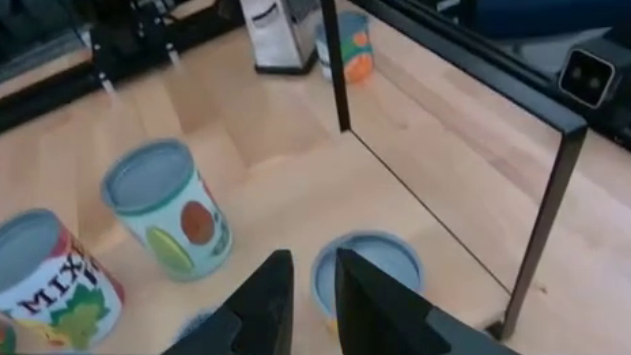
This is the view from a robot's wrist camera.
Question: The gripper needs to line up with the can seen at [31, 272]; what side-to-side move does that take in cm? Tell me briefly.
Answer: Something like 14.9 cm to the left.

Question: How far must the end effector move forward until its tips are level with the can seen at [31, 272] in cm? Answer in a sentence.
Answer: I'd say 12.6 cm.

Question: Point the gripper at the can seen at [31, 272]: going by the camera picture, up or down? Answer in a sentence.
Answer: Shift down.

